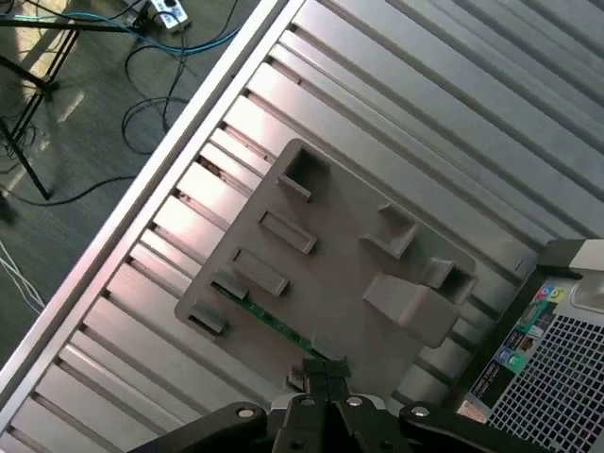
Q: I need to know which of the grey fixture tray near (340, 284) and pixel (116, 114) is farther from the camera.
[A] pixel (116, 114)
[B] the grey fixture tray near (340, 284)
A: A
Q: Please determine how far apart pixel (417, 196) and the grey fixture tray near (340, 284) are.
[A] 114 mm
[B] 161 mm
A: A
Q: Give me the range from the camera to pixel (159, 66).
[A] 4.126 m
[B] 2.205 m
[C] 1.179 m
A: C
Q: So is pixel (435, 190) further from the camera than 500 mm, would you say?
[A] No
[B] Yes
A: A
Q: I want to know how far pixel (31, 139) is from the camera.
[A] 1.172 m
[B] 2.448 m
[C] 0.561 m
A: A
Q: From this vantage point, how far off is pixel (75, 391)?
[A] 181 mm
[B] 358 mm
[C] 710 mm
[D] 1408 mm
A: B
